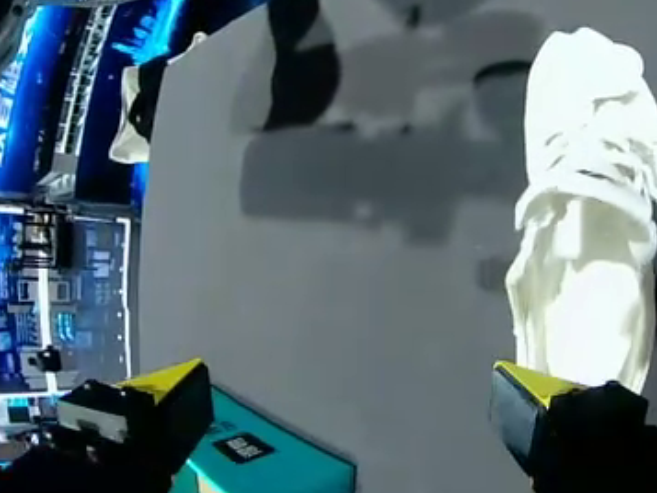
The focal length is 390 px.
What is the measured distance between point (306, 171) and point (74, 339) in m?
5.345

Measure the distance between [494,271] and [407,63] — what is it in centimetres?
21.7

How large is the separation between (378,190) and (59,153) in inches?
86.84

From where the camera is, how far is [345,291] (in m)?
0.394

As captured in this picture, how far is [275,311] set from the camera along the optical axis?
468 millimetres

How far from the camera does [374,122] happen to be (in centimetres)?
37.5

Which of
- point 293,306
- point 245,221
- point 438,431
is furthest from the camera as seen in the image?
point 245,221

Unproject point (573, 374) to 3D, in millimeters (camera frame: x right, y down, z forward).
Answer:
(129, 71, 172)

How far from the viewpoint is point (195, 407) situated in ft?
0.308

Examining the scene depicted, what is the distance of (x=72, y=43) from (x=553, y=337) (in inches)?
107.83

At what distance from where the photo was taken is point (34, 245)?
416.5 centimetres

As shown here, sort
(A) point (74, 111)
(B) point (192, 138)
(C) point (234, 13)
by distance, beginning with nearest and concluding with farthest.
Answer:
(B) point (192, 138)
(A) point (74, 111)
(C) point (234, 13)

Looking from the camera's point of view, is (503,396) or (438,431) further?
(438,431)

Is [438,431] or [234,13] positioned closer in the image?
[438,431]

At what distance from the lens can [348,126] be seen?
1.307 feet

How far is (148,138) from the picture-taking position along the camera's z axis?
1564mm

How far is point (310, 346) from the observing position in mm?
426

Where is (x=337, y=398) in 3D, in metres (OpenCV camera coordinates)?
(0.007, 0.163, 0.398)

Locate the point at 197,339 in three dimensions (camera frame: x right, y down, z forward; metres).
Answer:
(-0.215, 0.152, 0.601)

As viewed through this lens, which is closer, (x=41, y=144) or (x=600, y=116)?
(x=600, y=116)

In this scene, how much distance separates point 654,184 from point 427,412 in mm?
265

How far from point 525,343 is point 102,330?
492.7 cm

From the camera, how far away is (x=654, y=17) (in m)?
0.185
